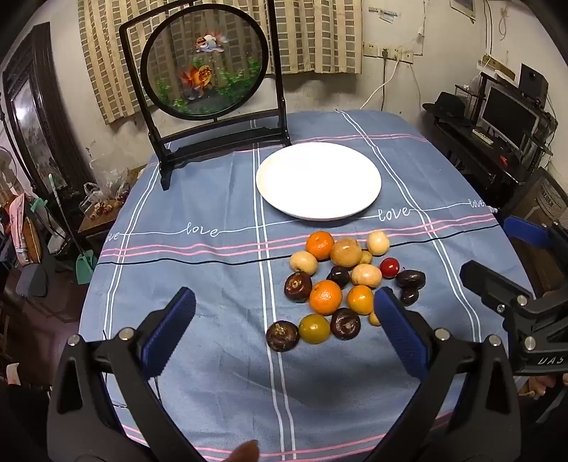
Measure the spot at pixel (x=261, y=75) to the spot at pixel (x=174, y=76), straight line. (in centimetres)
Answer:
20.7
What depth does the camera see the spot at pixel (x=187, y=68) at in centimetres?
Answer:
36.9
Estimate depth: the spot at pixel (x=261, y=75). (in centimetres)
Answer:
42.6
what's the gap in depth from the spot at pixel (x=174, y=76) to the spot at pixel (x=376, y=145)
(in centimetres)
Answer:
15.0
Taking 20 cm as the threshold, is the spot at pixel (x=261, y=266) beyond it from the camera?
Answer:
yes
